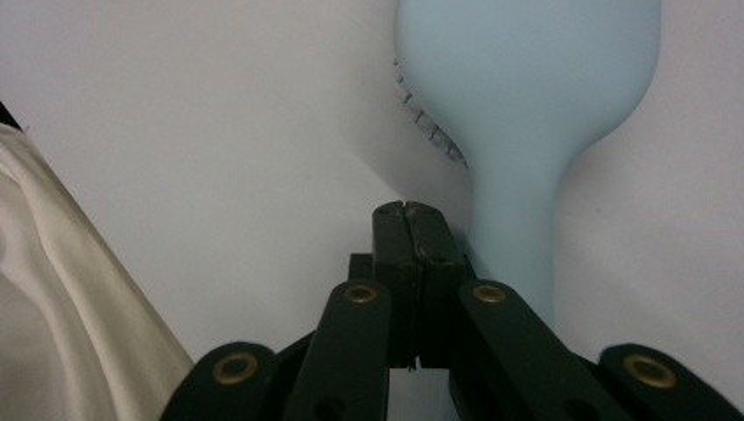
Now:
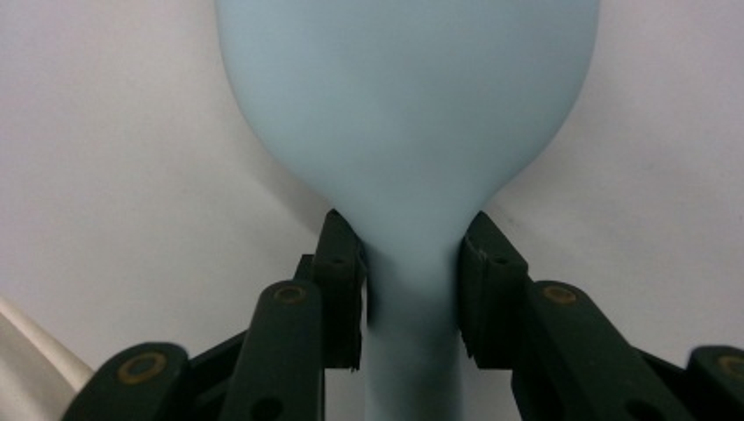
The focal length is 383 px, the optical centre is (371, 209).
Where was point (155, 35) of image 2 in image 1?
[305, 67]
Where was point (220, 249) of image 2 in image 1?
[331, 229]
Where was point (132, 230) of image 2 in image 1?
[254, 209]
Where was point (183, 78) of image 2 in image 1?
[321, 95]
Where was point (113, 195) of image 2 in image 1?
[244, 179]
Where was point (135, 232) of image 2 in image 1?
[256, 210]
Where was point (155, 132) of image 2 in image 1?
[291, 131]
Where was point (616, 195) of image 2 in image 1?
[689, 194]
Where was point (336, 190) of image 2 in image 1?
[463, 140]
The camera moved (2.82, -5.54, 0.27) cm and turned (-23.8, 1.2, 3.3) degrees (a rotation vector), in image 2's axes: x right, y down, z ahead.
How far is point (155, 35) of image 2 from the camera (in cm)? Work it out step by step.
Match in image 1: (305, 67)
Lens distortion: small
Corrected for the turn = (305, 67) rotated by (23.8, -1.2, -3.3) degrees = (259, -158)
Parallax in y = -158 − 35 = -193 px
Pixels from centre = -158 − 209 = -367 px
Depth = (focal length × move down − pixels from centre × move ahead) / parallax = (383 × (-5.54) − (-367) × 0.27) / (-193) = (-2121.82 − (-99.09)) / (-193) = -2022.73 / (-193) = 10.5 cm
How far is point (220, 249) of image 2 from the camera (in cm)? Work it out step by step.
Match in image 1: (331, 229)
Lens distortion: small
Corrected for the turn = (331, 229) rotated by (23.8, -1.2, -3.3) degrees = (316, 66)
Parallax in y = 66 − 249 = -183 px
Pixels from centre = 66 − 209 = -143 px
Depth = (focal length × move down − pixels from centre × move ahead) / parallax = (383 × (-5.54) − (-143) × 0.27) / (-183) = (-2121.82 − (-38.61)) / (-183) = -2083.21 / (-183) = 11.4 cm
